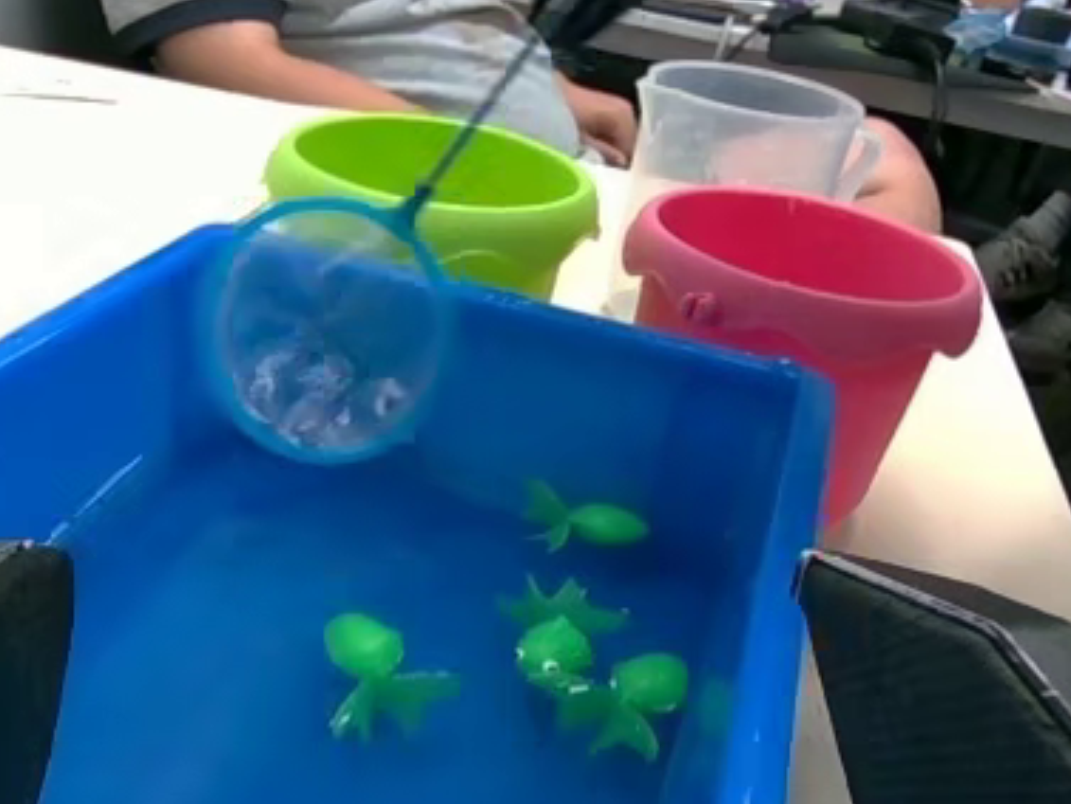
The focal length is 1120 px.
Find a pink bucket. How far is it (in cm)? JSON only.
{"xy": [796, 251], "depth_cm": 42.0}
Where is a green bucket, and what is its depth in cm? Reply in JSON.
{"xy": [475, 231], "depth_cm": 34.3}
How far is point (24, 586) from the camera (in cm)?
8.4
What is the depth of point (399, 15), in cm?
102.4
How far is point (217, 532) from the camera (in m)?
0.32
